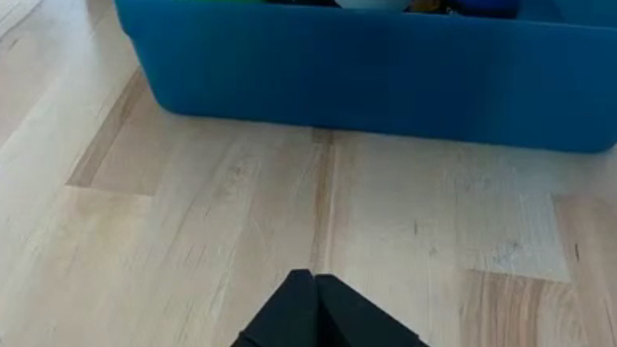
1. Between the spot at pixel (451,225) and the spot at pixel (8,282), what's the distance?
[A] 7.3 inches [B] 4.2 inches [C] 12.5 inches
A
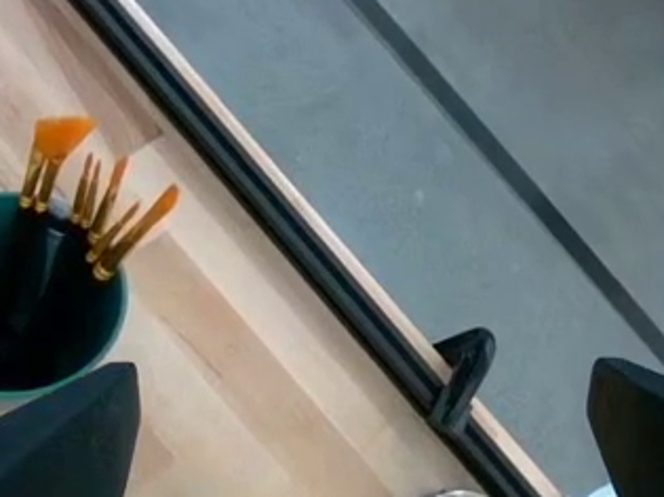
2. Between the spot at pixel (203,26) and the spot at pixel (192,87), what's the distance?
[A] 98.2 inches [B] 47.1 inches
B
